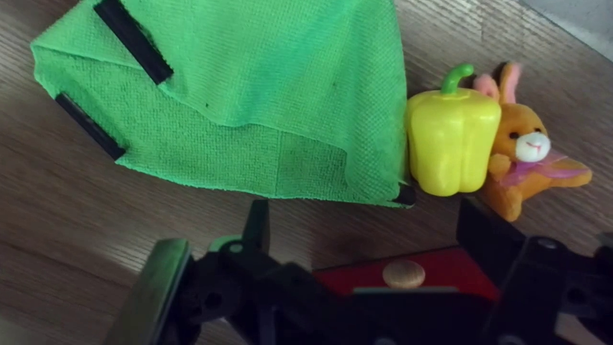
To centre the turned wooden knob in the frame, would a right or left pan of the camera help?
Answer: right
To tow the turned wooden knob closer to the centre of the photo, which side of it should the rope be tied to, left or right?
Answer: left
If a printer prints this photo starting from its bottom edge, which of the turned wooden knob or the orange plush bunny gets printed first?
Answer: the turned wooden knob
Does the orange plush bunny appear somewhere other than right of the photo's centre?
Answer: no
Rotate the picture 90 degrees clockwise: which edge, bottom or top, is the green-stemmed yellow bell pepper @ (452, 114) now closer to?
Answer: bottom
